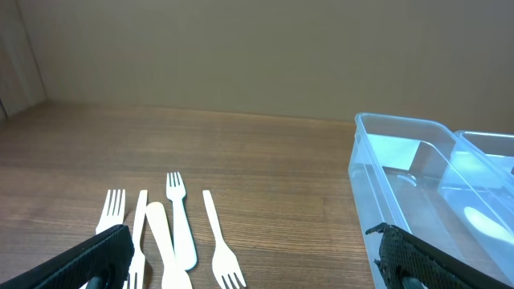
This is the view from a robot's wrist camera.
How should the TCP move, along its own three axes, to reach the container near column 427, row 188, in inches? The hand-frame displacement from the fingertips to the container near column 427, row 188 is 11 inches to the right, 7 inches down and 11 inches forward.
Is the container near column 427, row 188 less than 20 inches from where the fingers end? yes
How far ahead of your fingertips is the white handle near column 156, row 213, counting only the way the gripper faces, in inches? Around 7 inches forward.
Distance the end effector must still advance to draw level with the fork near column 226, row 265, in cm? Roughly 12 centimetres.
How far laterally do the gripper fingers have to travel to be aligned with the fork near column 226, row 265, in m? For the fork near column 226, row 265: 0.03 metres to the left.
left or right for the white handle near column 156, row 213 Left, judging by the image.
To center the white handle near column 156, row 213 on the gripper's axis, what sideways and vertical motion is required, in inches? Aligning the claw with the white handle near column 156, row 213 in the gripper's own frame takes 5 inches to the left and 6 inches down.
